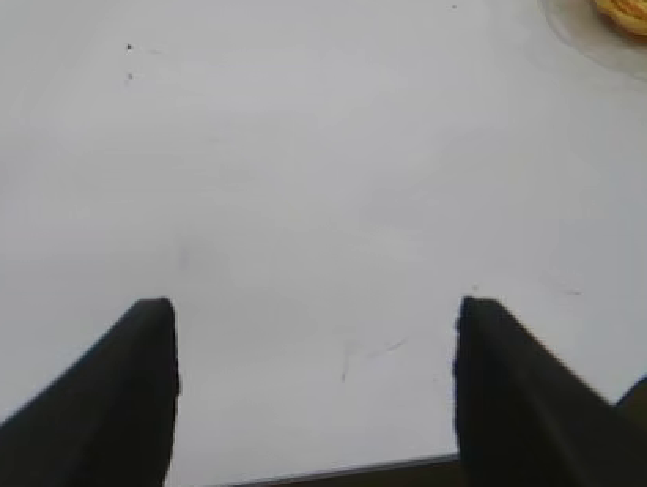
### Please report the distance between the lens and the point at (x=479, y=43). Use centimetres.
Roughly 40.8 cm from the viewpoint.

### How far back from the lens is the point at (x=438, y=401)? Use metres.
Somewhere near 0.332 m.

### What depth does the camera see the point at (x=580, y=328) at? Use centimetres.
It's roughly 34.4 cm from the lens.

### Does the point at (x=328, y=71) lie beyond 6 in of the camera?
yes

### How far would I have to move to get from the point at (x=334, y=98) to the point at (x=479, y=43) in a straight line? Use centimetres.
Around 8.1 cm.

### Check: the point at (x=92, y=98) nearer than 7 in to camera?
no

